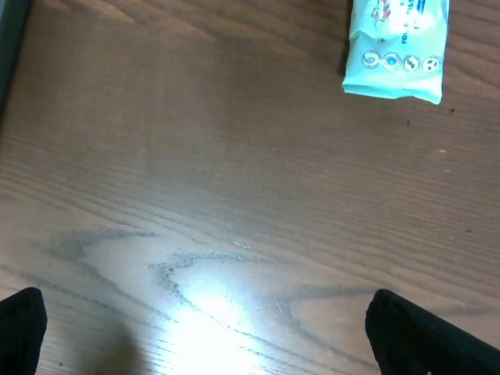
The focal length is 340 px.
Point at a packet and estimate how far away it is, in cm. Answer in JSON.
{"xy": [399, 30], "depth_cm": 25.7}
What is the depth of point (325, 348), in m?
0.310
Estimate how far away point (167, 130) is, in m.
0.306
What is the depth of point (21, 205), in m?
0.314
